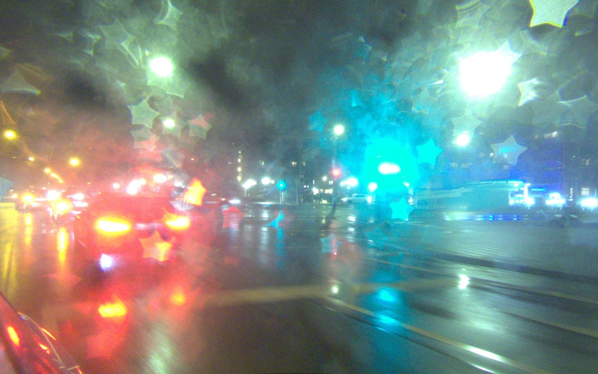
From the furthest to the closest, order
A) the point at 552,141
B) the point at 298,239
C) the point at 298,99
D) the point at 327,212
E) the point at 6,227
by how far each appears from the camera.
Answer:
the point at 552,141
the point at 298,239
the point at 327,212
the point at 6,227
the point at 298,99

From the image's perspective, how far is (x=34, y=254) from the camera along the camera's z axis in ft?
23.8

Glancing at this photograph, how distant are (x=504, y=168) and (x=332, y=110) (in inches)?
3626

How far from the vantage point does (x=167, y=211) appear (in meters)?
6.19

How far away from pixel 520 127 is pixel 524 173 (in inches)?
452

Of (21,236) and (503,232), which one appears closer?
(21,236)

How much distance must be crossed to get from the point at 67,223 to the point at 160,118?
4623 cm

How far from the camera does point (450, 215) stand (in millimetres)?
18691

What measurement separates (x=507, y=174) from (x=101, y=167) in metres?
95.5

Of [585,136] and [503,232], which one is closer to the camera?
[503,232]

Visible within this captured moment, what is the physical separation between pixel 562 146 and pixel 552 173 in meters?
6.87

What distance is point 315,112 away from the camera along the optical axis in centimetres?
213

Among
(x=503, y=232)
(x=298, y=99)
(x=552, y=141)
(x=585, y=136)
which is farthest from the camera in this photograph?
(x=552, y=141)

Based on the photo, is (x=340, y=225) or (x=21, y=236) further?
(x=340, y=225)

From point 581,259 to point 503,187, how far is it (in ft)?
241

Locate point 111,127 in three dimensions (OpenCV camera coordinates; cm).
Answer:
(-2933, -906, 4980)

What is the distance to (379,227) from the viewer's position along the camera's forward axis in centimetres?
1490

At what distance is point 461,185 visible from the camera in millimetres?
18380

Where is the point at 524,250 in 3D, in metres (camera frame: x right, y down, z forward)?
(5.80, 1.58, 7.83)

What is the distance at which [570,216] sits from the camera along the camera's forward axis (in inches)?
528

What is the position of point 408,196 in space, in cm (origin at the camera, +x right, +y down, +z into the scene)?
(612, 56, 1673)

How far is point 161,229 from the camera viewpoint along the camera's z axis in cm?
617

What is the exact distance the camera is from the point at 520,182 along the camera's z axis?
6888cm
